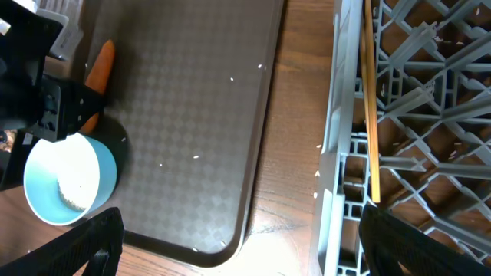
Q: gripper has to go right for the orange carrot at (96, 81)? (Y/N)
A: N.
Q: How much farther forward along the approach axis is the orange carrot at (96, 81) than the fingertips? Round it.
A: Roughly 28 centimeters.
